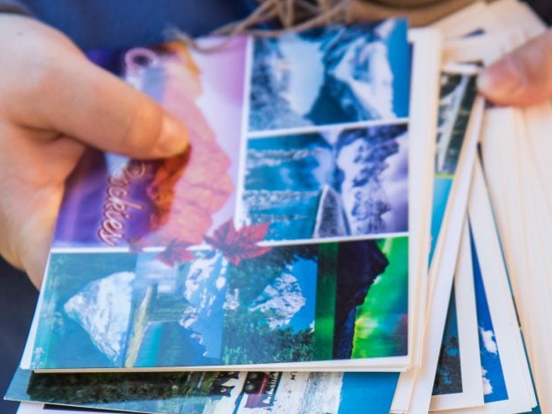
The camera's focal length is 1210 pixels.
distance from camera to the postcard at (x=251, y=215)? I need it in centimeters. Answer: The depth of the postcard at (x=251, y=215) is 45.7 cm.
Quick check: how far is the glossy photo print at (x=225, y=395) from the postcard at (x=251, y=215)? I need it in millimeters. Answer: distance from the glossy photo print at (x=225, y=395) to the postcard at (x=251, y=215) is roughly 77 mm
